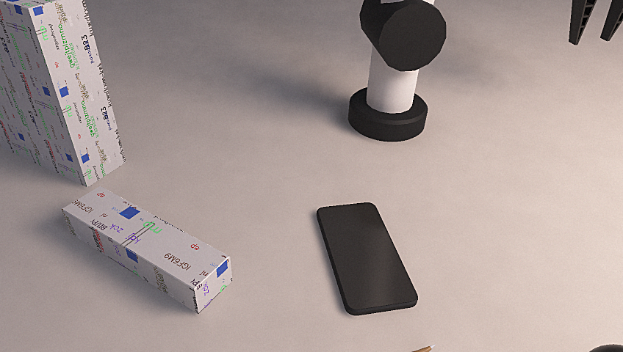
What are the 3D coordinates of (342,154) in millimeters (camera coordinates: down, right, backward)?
(-29, 42, -625)

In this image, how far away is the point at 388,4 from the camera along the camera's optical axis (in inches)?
22.33

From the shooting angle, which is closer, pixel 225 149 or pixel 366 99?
pixel 225 149

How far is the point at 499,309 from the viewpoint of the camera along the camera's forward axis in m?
0.432

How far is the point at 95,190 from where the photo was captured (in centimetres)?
49.2

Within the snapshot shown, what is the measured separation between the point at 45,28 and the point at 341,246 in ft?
1.174

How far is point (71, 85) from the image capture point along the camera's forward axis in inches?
19.15

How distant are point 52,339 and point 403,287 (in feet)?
1.021

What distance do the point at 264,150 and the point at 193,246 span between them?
0.222 meters

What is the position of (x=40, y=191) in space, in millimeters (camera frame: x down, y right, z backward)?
(18, -317, -542)

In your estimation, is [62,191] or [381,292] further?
[62,191]

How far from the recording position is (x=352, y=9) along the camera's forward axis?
1119mm

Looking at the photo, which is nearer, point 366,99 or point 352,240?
point 352,240

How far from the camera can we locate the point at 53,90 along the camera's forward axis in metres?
0.473

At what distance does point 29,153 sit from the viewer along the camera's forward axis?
1.892 ft

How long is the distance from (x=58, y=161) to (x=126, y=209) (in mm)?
148

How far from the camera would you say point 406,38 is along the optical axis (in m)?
0.568

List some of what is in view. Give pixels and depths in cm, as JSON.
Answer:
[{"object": "box", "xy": [150, 248], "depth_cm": 42.9}, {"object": "phone", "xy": [364, 259], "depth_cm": 46.3}]
